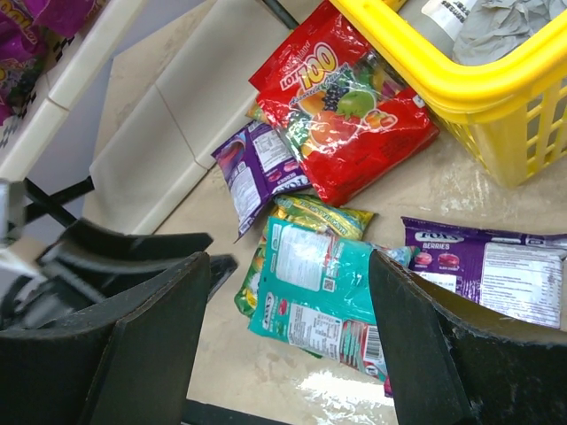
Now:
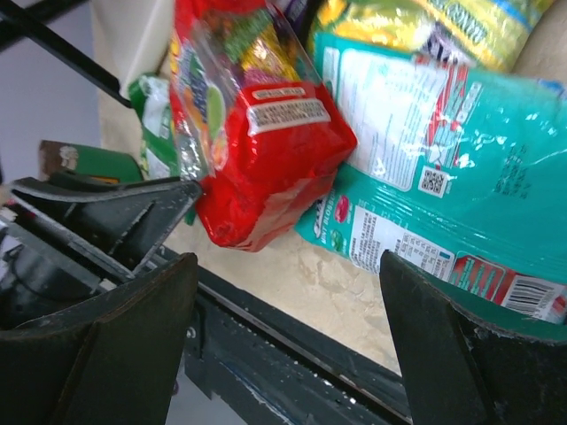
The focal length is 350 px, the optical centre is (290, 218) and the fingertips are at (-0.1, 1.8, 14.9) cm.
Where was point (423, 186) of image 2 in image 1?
[325, 287]
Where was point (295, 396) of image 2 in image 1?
out of view
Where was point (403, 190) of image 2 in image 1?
[315, 291]
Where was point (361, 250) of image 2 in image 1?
[295, 329]
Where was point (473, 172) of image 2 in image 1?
[344, 278]
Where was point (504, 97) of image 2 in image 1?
[352, 248]
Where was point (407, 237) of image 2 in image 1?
[319, 316]
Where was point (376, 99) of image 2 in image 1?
[300, 248]
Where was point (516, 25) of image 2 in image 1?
[357, 229]
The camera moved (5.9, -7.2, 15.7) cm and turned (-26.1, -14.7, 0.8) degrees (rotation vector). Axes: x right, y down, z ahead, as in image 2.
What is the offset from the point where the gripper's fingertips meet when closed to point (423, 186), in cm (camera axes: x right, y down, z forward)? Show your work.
In image 1: (325, 287)
Lens distortion: small
Corrected for the turn = (325, 287) rotated by (26.1, 14.7, -0.8) degrees = (423, 122)
Parallax in y = 122 − 186 = -64 px
Pixels from centre = 122 − 218 = -96 px
Depth = (focal length × move down − pixels from centre × move ahead) / parallax = (350 × (-7.2) − (-96) × 15.7) / (-64) = (-2520 − (-1507.2)) / (-64) = -1012.8 / (-64) = 15.8 cm
Right of the camera = (x − centre x) × depth / focal length = (423 − 290) × 15.8 / 350 = 6.0 cm
Down from the camera = (y − centre y) × depth / focal length = (186 − 218) × 15.8 / 350 = -1.4 cm
From the fingertips = (right, down, depth) − fingertips = (6.0, -1.4, 15.8) − (-0.1, 1.8, 14.9) = (6.1, -3.2, 0.9) cm
Between the fingers? no
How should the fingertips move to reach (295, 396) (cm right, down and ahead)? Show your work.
In image 1: out of view, so can't triangulate
Depth ≈ 31.2 cm
Right of the camera ≈ 0.4 cm
Down from the camera ≈ 16.1 cm
From the fingertips = (right, down, depth) − fingertips = (0.4, 16.1, 31.2) − (-0.1, 1.8, 14.9) = (0.5, 14.3, 16.3) cm
Between the fingers? no
